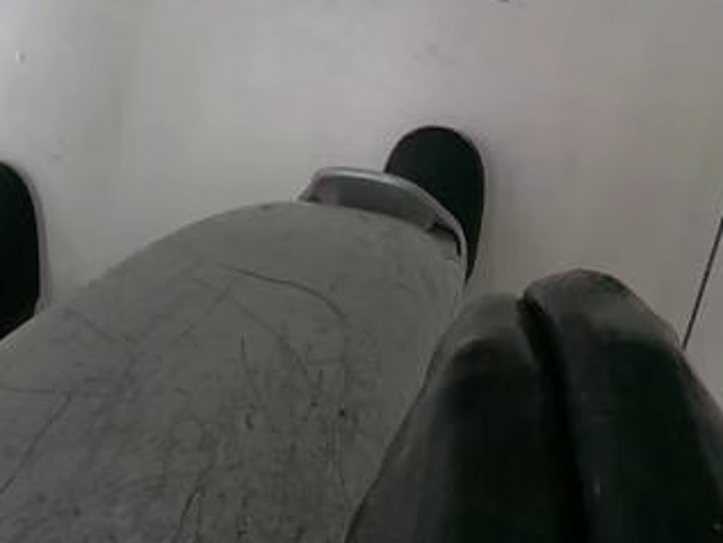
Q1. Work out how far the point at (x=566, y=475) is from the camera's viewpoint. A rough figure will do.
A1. 7 centimeters

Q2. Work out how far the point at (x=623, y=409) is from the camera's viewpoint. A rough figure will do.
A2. 7 centimeters

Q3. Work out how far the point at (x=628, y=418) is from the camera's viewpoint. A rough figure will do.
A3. 7 centimeters

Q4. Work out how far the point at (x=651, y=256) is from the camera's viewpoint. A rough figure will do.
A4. 58 centimeters

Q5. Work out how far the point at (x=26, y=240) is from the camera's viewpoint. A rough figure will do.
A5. 65 centimeters

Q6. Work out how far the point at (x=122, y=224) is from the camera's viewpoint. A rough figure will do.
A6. 63 centimeters

